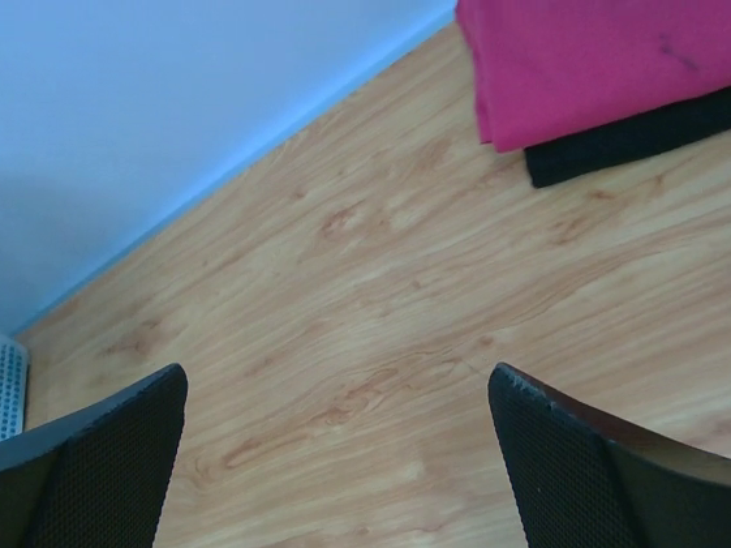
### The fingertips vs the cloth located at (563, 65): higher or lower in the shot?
lower

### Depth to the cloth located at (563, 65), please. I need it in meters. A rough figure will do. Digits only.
0.34

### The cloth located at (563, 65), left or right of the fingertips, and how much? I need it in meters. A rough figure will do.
0.15 right

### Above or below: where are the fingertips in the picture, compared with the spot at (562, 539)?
above

